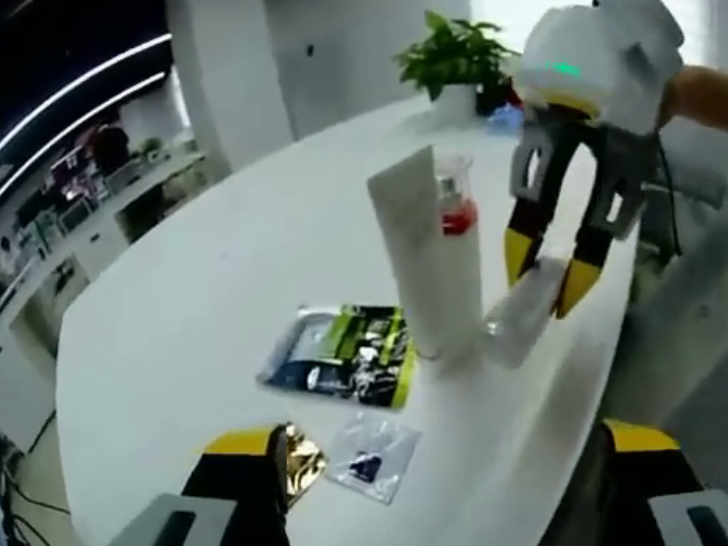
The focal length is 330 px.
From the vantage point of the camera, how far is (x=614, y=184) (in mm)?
141

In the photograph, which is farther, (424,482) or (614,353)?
(614,353)

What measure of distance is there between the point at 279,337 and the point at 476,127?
82.0cm

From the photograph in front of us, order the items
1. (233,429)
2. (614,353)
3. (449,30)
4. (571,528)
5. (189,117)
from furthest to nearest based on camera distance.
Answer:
(189,117) > (449,30) > (233,429) > (614,353) > (571,528)

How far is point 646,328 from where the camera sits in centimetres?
22.6

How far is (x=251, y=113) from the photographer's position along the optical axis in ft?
8.071

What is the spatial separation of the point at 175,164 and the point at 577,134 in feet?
9.010

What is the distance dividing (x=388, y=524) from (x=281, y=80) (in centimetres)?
370.7

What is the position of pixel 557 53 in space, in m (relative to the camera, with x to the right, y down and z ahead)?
(0.075, -0.095, 0.099)

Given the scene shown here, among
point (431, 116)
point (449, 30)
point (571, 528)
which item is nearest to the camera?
point (571, 528)

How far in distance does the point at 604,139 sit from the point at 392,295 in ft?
0.902

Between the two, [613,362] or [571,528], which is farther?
[613,362]

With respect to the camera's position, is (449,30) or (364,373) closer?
(364,373)

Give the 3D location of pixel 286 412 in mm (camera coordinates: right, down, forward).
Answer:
(-78, 128, 286)

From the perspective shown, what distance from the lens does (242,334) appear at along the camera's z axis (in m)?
0.390

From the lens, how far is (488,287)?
1.127 ft

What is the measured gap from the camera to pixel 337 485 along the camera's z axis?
0.720ft

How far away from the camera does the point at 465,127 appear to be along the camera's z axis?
0.884 m

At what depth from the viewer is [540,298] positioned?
17.1 centimetres

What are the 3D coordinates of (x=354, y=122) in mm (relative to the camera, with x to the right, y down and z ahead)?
(-59, -607, 1248)

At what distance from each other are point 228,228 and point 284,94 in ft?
10.124

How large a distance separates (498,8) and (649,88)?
2441mm

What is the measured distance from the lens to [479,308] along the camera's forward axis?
0.934ft
